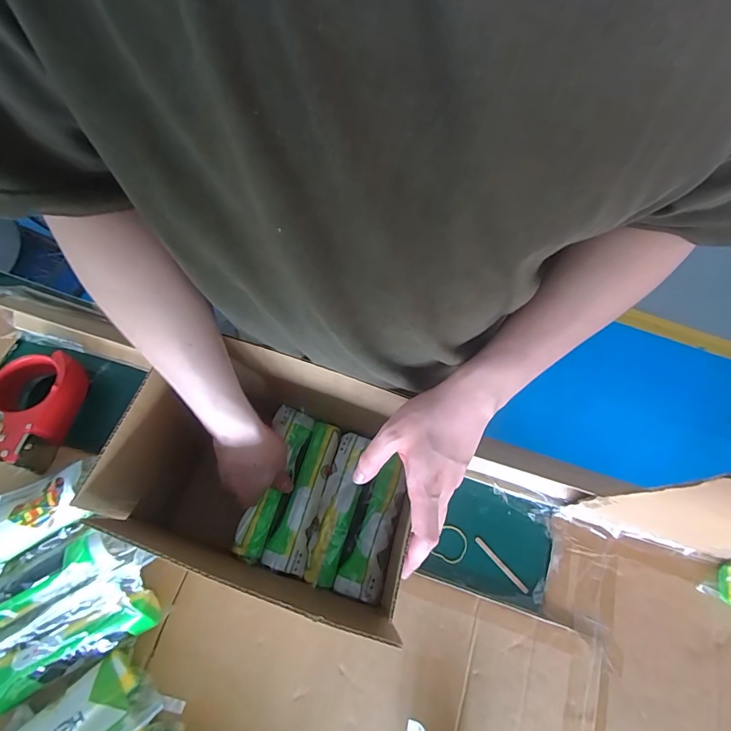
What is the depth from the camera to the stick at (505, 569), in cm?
50.3
